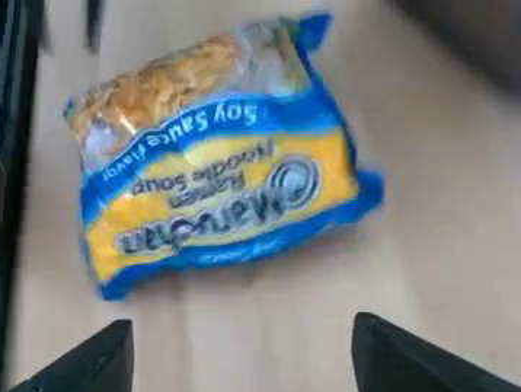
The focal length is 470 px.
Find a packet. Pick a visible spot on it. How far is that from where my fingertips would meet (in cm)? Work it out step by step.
Where the fingertips would meet: pixel (242, 344), depth ~ 10.9 cm
Packet: pixel (217, 162), depth ~ 18.8 cm
Forward = object depth - fingertip depth = 18.8 - 10.9 = 7.9 cm
Right of the fingertips ~ -0.2 cm
Down from the fingertips ~ -5.9 cm
Distance = sqrt(forward**2 + right**2 + down**2) = sqrt(7.9**2 + (-0.2)**2 + (-5.9)**2) = 9.9 cm
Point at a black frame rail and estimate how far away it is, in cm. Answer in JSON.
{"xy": [15, 175], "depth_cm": 27.8}
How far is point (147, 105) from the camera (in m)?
0.202
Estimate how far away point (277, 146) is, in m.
0.183
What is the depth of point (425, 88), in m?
0.214
